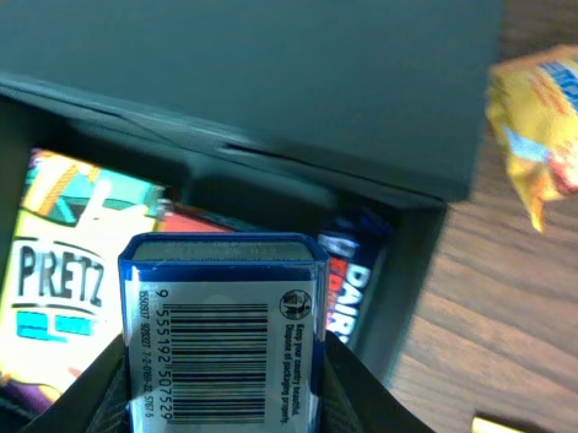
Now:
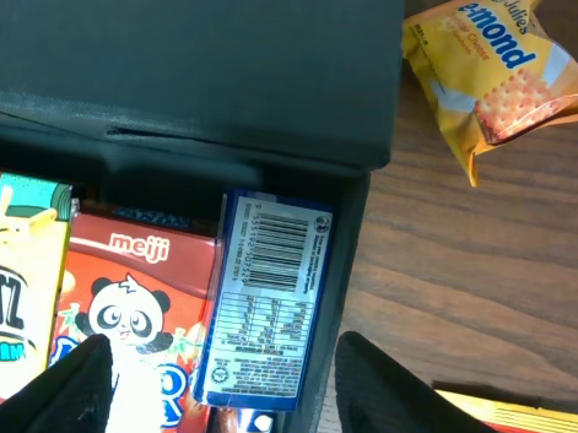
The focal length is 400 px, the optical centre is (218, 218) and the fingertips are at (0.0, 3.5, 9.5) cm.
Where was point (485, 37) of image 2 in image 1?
[563, 94]
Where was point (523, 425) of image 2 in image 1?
out of view
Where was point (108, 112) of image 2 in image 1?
[226, 130]
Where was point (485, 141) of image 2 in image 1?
[555, 190]
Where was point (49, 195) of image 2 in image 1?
[142, 193]
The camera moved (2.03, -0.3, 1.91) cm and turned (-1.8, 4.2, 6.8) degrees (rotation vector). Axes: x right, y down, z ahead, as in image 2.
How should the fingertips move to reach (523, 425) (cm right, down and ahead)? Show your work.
Same point in image 1: out of view, so can't triangulate
Depth by eye ≈ 16.9 cm
Right of the camera ≈ 13.1 cm
Down from the camera ≈ 8.8 cm
Offset = (right, down, depth) − fingertips = (13.1, 8.8, 16.9) − (0.0, 3.5, 9.5) = (13.1, 5.3, 7.4) cm
Would the fingertips close on that exact spot? no
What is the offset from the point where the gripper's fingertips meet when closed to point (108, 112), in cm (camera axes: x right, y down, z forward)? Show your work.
Same point in image 1: (226, 130)
Lens distortion: small
Corrected for the turn = (226, 130) rotated by (1.8, -4.2, -6.8) degrees = (185, 118)
Disparity in x = 185 − 108 = 77 px
Pixels from centre = 185 − 218 = -33 px
Depth = (focal length × move right − pixels from centre × move ahead) ÷ disparity = (400 × 2.03 − (-33) × 1.91) ÷ 77 = (812 − (-63.03)) ÷ 77 = 875.03 ÷ 77 = 11.4 cm
Right of the camera = (x − centre x) × depth ÷ focal length = (108 − 218) × 11.4 ÷ 400 = -3.1 cm
Down from the camera = (y − centre y) × depth ÷ focal length = (112 − 218) × 11.4 ÷ 400 = -3.0 cm
Offset = (right, down, depth) − fingertips = (-3.1, -3.0, 11.4) − (0.0, 3.5, 9.5) = (-3.1, -6.5, 1.9) cm
Would the fingertips close on that exact spot? no
